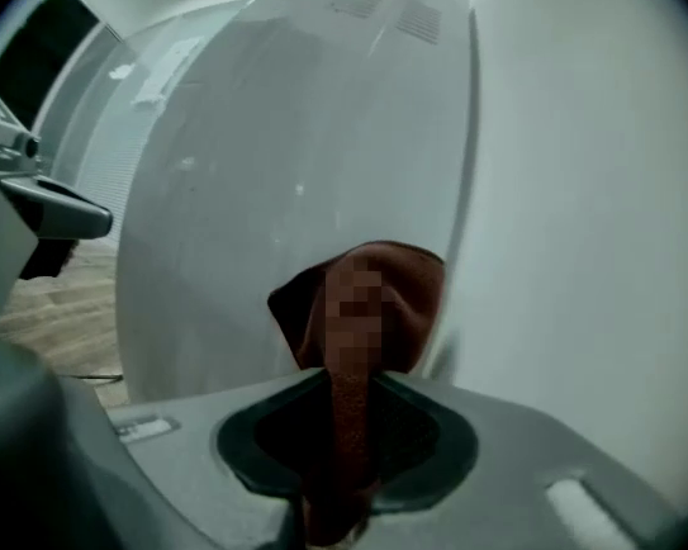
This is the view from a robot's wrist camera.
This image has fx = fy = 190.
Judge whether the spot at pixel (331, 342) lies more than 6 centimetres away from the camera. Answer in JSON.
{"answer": true}
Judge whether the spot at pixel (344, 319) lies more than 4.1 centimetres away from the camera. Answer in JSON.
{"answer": true}
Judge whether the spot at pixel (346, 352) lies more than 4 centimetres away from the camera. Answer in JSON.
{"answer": true}
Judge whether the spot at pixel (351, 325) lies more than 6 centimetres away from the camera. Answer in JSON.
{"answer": true}
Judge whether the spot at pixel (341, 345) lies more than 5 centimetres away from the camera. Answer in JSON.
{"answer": true}
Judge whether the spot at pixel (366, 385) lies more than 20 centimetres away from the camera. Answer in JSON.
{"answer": false}
